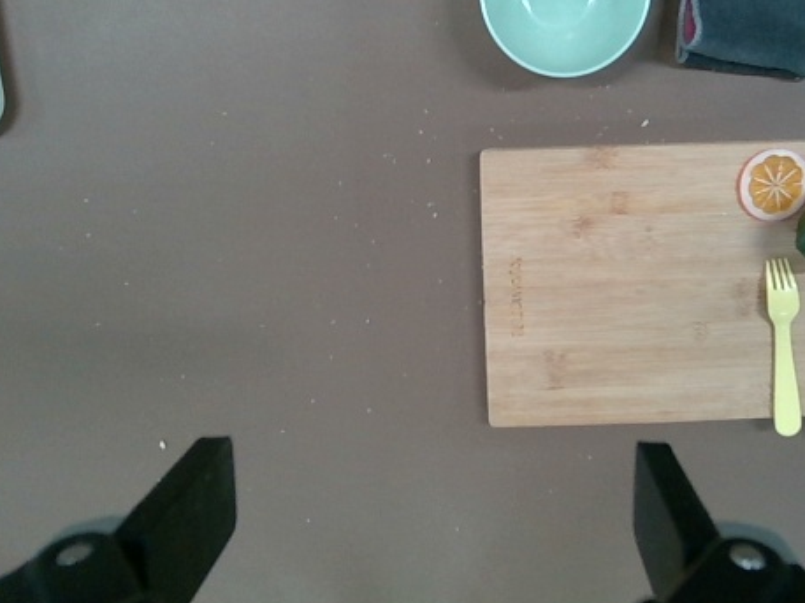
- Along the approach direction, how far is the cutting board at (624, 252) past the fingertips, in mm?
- 386 mm
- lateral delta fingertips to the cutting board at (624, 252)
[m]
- right by 0.127 m
